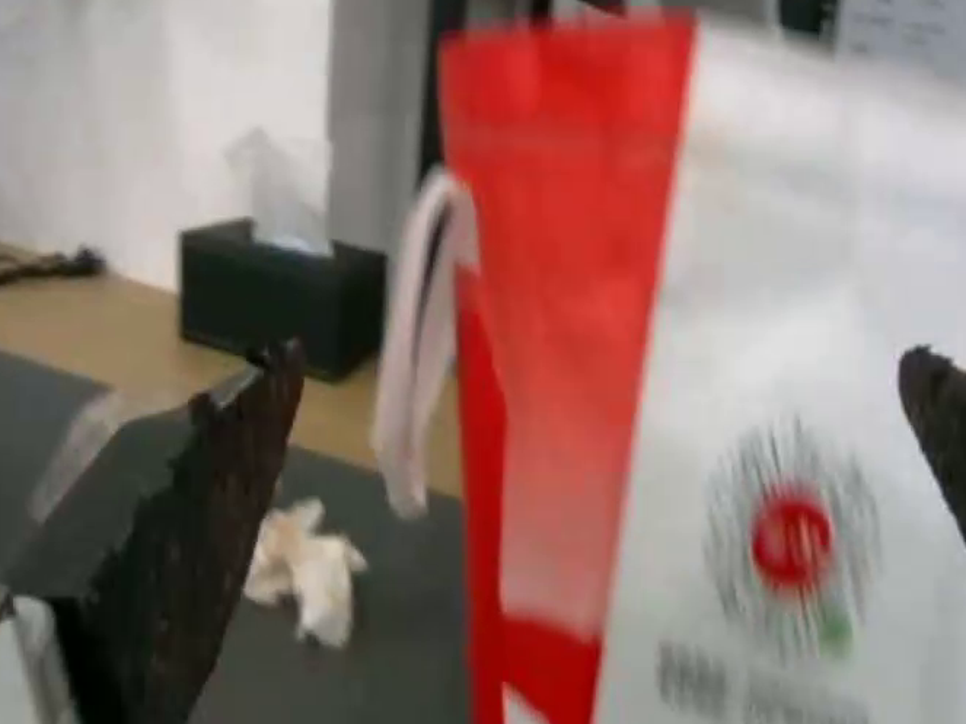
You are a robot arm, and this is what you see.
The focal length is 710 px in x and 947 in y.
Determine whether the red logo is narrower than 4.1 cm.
yep
